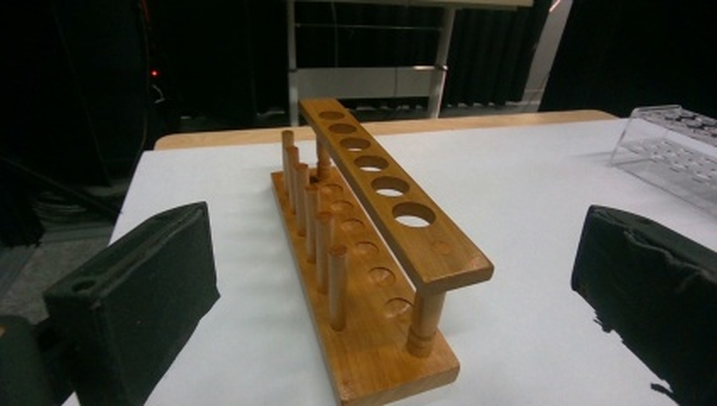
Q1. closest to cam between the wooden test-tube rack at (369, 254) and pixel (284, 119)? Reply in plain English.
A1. The wooden test-tube rack at (369, 254), I think.

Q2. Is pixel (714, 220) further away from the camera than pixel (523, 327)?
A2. yes

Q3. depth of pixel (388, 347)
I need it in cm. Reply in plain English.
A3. It's roughly 20.3 cm from the lens.

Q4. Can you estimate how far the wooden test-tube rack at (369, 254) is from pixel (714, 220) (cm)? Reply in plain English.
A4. 36.1 cm or so.

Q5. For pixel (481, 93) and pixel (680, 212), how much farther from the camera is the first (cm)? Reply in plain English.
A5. Estimated 213.3 cm.

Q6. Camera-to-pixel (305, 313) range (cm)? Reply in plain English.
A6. It's 23.8 cm away.

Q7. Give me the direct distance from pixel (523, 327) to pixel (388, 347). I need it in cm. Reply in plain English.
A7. Just about 9.8 cm.

